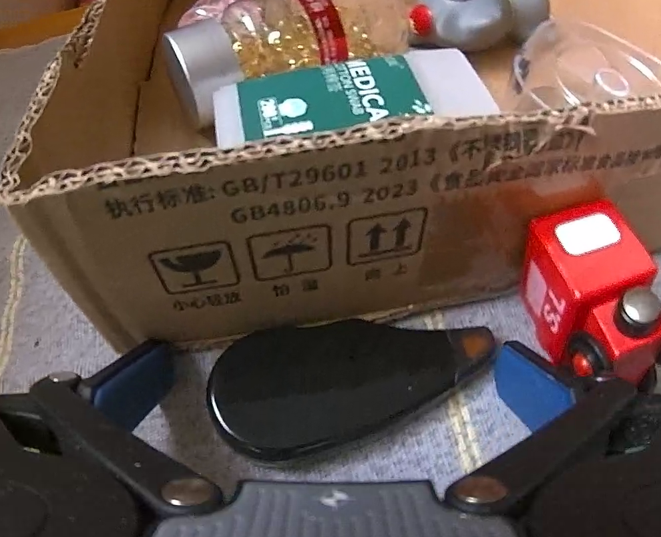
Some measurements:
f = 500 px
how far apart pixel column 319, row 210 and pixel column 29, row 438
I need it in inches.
Around 3 in, point to point.

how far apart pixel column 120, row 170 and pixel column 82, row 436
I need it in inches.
Around 2 in, point to point.

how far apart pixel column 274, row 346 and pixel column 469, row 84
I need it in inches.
Around 4 in, point to point.

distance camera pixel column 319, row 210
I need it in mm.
Close to 111 mm.

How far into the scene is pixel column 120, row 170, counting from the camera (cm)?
9 cm from the camera.

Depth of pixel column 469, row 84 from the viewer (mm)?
About 142 mm from the camera.

